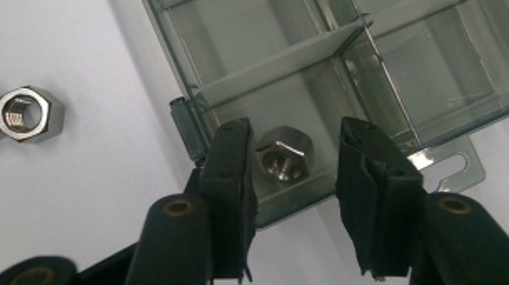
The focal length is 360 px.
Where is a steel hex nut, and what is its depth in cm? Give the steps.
Pixel: (286, 147)
Opposite edges: (284, 127), (284, 182)
Size in the image = 182 - 127 = 55 px
Real size ~ 2.3 cm
Distance = focal length * real size / size in the image = 360 * 2.3 / 55 = 15.1 cm
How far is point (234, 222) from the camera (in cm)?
7.2
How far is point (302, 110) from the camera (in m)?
0.160
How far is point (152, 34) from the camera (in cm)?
15.9
